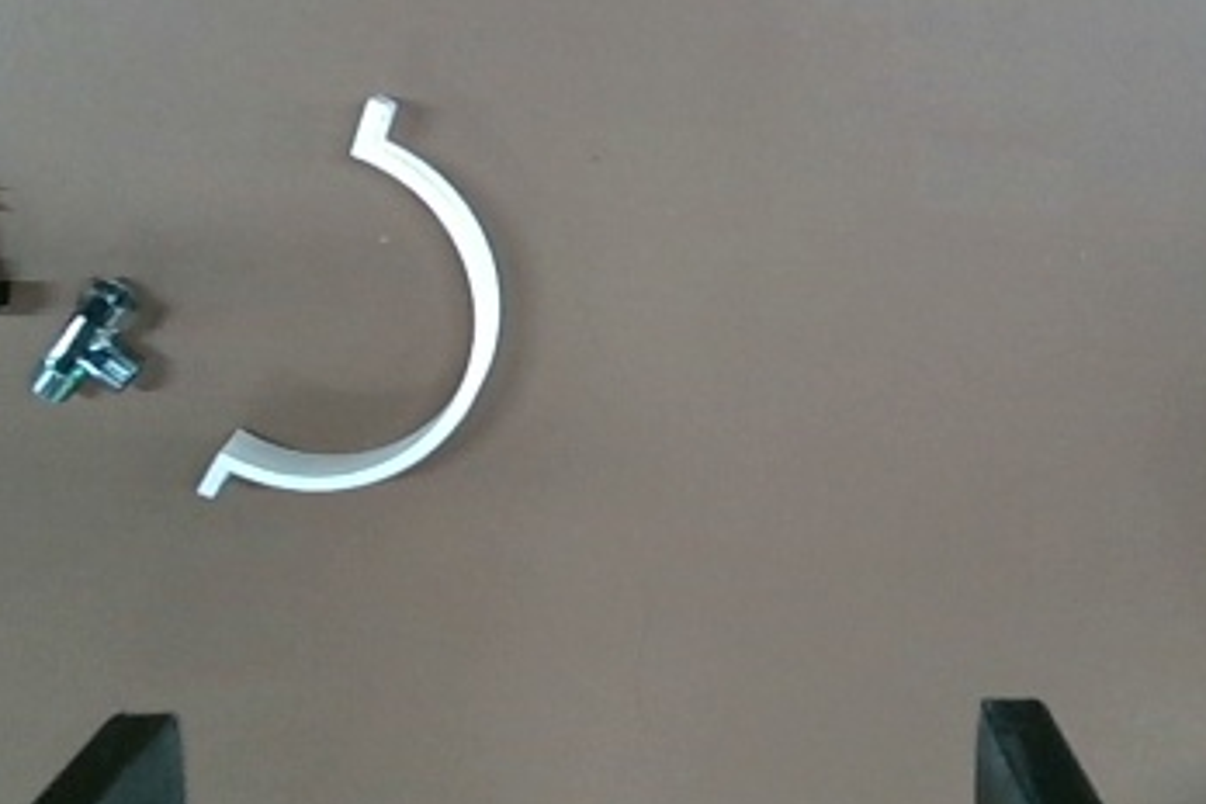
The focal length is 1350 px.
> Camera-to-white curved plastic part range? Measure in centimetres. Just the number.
60
